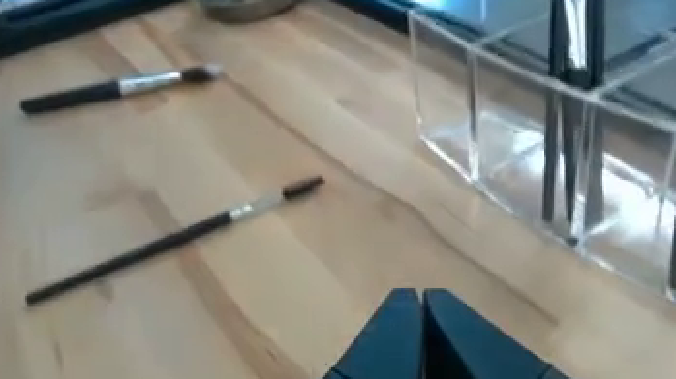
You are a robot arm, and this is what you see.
which is deeper the spot at column 388, row 242 or the spot at column 217, row 171 spot at column 217, row 171
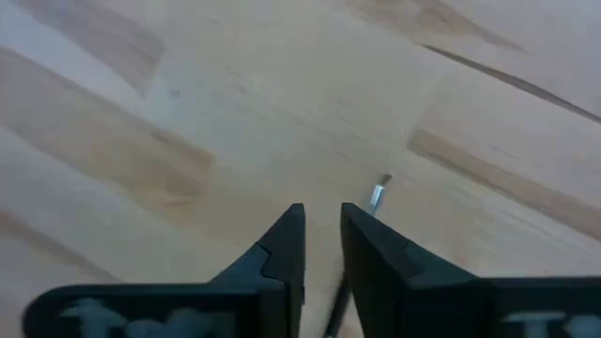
which is deeper the spot at column 388, row 148 or the spot at column 21, row 53 spot at column 21, row 53
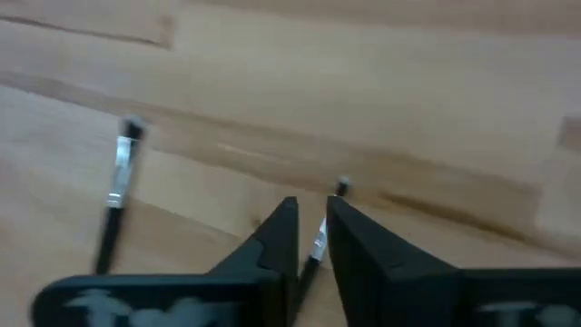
which is deeper the spot at column 398, row 49 or the spot at column 259, row 88 spot at column 259, row 88
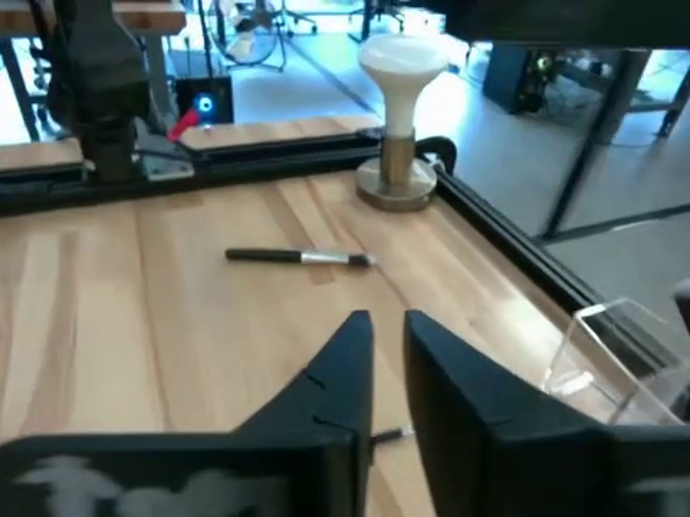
which is deeper the spot at column 177, row 175 or the spot at column 268, row 263 spot at column 177, row 175
